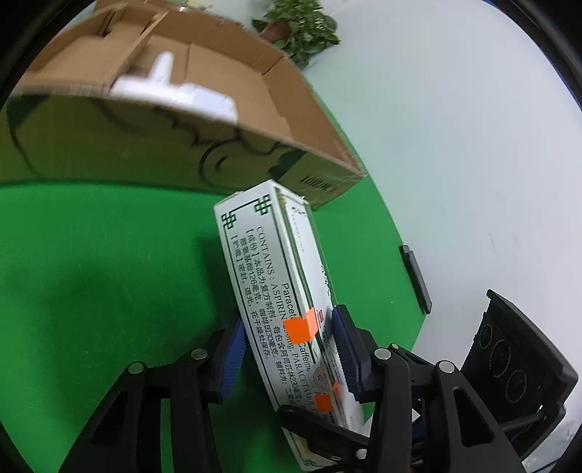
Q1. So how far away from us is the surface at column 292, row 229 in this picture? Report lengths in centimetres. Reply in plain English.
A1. I'd say 10.6 centimetres.

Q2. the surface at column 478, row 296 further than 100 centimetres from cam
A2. no

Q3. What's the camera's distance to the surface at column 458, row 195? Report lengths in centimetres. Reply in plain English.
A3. Maybe 50.0 centimetres.

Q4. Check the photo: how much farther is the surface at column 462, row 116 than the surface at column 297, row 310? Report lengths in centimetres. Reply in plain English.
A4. About 33.0 centimetres further away.

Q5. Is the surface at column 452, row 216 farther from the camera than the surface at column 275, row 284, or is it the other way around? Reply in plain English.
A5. I think the surface at column 452, row 216.

